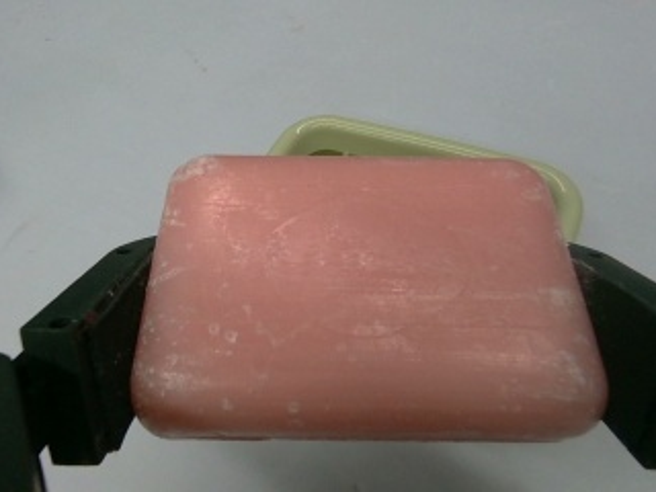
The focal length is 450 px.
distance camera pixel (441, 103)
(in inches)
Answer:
Roughly 9.5 inches.
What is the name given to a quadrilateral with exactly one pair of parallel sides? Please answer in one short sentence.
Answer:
Such a quadrilateral is called a trapezium, or a trapezoid in American English.
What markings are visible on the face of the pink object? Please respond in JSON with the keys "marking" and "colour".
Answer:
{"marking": "scuffs and small spots", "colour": "whitish"}
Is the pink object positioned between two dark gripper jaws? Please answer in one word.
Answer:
Yes
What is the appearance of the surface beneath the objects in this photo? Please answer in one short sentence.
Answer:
The surface is plain and pale grey.
